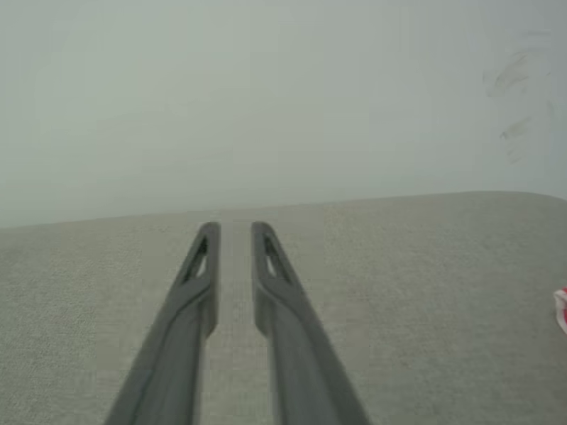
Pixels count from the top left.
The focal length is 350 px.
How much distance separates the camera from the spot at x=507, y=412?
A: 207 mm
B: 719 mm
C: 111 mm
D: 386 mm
A
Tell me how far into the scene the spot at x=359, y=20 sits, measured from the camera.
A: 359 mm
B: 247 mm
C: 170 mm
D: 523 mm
D
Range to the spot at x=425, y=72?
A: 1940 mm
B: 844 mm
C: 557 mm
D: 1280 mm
C
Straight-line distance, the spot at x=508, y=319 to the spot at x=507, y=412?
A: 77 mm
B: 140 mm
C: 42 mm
A
